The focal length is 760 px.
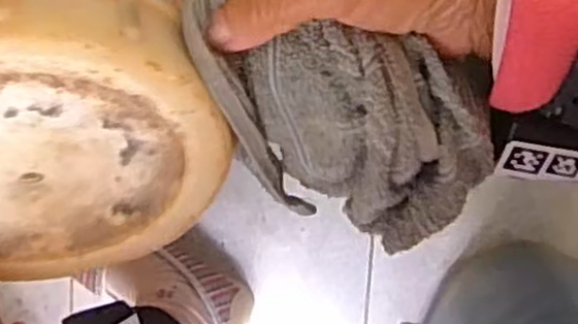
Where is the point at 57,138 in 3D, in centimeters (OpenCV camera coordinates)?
(-8.1, -0.8, 26.9)

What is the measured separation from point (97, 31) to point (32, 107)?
0.126 feet

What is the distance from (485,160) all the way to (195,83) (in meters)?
0.119

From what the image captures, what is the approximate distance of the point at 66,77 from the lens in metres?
0.246

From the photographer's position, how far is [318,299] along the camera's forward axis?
77.6 cm

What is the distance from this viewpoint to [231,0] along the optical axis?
25.8cm

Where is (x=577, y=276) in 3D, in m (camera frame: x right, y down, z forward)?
(0.248, 0.098, 0.641)

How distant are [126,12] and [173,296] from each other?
46.8 centimetres

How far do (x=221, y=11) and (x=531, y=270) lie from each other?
1.576 feet

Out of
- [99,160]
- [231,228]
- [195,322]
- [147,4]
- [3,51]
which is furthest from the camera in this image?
[231,228]

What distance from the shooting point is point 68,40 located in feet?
0.766

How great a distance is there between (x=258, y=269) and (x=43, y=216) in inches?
19.01

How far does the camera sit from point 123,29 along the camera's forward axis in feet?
0.797

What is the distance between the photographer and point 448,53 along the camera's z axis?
0.280 meters

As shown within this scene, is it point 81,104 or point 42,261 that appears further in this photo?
point 42,261

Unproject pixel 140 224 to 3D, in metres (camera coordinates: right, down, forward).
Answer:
(-0.062, 0.026, 0.321)

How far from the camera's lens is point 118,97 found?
25.9cm

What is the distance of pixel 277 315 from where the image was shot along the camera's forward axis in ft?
2.558

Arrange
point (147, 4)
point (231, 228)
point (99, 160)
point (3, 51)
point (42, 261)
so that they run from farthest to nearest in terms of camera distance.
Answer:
point (231, 228)
point (42, 261)
point (99, 160)
point (147, 4)
point (3, 51)

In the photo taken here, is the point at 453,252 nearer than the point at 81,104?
No

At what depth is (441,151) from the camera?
0.288 m

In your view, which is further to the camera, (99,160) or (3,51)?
(99,160)

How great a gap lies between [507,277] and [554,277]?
4.4 centimetres
